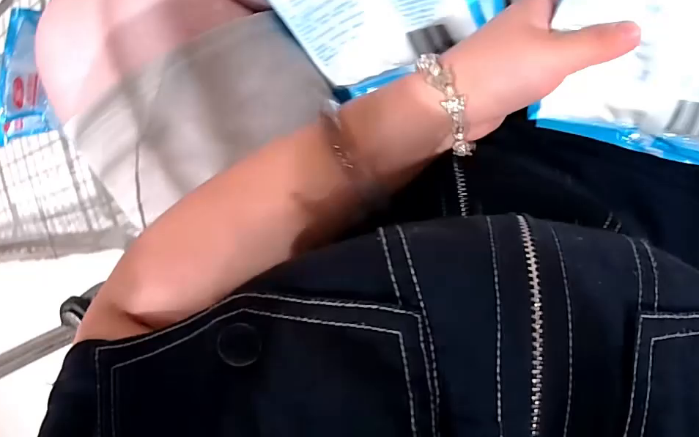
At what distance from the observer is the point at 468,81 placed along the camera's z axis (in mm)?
194

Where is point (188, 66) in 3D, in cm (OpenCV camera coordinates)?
(-10.5, -9.8, 26.6)

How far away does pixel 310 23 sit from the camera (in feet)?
0.965

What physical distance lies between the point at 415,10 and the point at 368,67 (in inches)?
2.42

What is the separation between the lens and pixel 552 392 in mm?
110

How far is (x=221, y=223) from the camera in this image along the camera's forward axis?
0.207m

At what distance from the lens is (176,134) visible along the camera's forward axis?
0.282m

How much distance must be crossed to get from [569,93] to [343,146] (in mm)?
125

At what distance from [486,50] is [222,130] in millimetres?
178

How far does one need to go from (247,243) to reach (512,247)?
12.6 cm

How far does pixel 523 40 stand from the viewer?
189 millimetres

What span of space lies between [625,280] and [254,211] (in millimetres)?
158

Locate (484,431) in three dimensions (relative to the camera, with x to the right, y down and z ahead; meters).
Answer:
(0.037, 0.061, 0.115)

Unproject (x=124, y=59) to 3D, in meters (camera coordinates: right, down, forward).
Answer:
(-0.149, -0.105, 0.256)

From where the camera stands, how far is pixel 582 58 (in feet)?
0.603

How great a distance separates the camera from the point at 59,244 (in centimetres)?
62.5

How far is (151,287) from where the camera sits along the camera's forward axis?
213 millimetres
